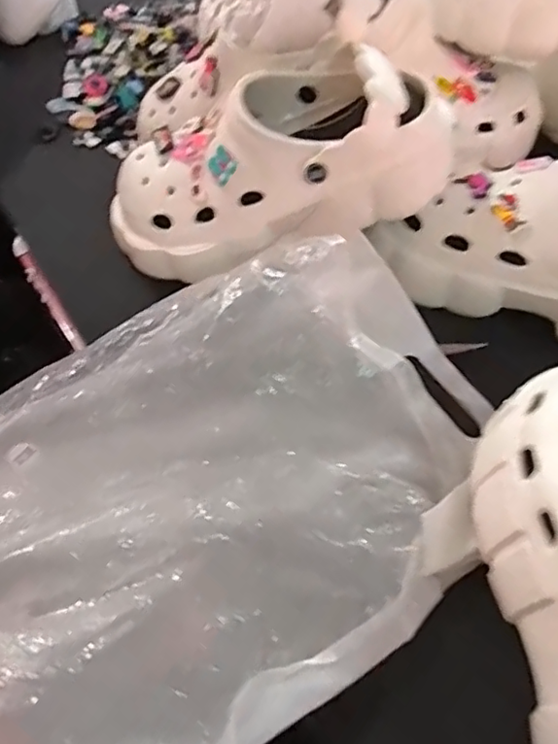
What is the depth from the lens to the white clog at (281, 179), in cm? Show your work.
Edge pixels: (108, 216), (452, 112)
True size parallel to the image plane ≈ 27.3 cm
Size in pixels = sqrt((452 - 108)^2 + (216 - 112)^2) = 359 px
Focal length ≈ 580 px
Depth = focal length * true size / size in pixels = 580 * 27.3 / 359 = 44.1 cm
